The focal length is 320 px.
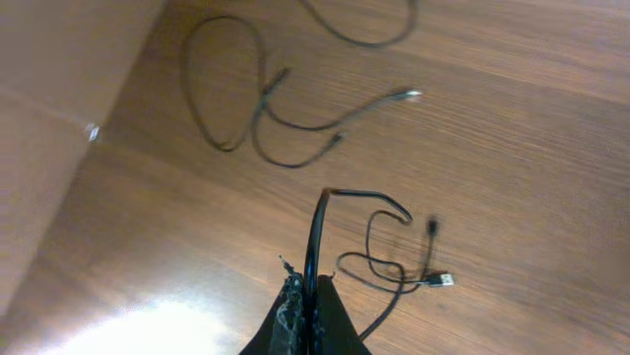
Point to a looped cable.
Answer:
(226, 148)

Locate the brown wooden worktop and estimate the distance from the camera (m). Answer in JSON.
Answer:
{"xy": [512, 148], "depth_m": 0.411}

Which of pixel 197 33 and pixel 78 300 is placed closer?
pixel 78 300

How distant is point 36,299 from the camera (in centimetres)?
49.0

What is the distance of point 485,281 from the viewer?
38.1 centimetres

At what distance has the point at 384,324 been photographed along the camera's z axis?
392 millimetres

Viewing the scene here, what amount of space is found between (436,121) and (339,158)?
5.60 inches

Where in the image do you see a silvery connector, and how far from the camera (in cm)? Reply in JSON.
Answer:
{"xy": [445, 281], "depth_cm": 38.9}

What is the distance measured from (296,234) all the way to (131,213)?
0.267 metres

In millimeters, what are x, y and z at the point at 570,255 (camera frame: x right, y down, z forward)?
(299, 91, 371)

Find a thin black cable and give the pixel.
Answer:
(317, 227)

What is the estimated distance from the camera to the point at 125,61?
1.783 ft

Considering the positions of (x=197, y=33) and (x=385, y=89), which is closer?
(x=385, y=89)

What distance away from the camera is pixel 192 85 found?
0.526m

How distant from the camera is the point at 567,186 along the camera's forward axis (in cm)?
38.8

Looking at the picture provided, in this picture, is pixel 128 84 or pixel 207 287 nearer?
pixel 207 287

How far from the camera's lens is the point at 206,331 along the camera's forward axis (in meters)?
0.430

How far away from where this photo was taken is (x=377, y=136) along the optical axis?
44.8 cm

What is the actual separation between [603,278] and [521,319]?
103 mm

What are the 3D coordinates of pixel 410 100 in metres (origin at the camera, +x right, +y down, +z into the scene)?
(0.134, -0.110, 0.451)

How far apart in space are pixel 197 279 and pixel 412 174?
0.332m
